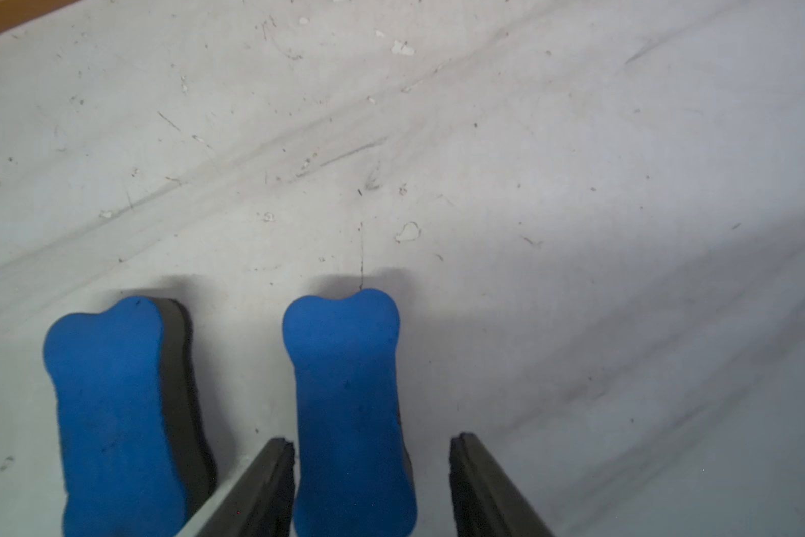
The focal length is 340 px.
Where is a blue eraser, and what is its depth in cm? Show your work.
Position in the image: (346, 410)
Opposite edges: (297, 424), (399, 415)
Size in the image = sqrt((399 - 297)**2 + (424 - 415)**2) = 102 px
True size ~ 3.1 cm
Distance = focal length * true size / size in the image = 340 * 3.1 / 102 = 10.3 cm
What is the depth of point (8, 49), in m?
0.144
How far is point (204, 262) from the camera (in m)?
0.132
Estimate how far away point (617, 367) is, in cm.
12.7
